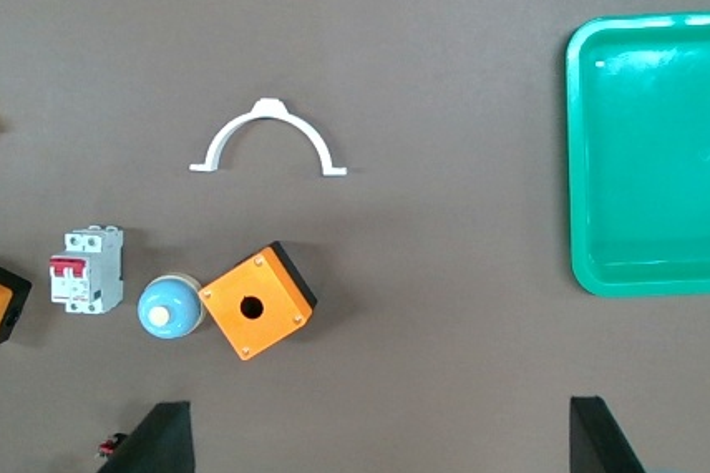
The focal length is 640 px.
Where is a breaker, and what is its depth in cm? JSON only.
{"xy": [85, 273], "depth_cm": 58.4}
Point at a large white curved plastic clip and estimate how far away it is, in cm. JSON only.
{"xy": [266, 108], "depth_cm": 61.7}
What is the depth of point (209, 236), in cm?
64.5
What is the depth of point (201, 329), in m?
0.656
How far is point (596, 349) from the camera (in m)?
0.645
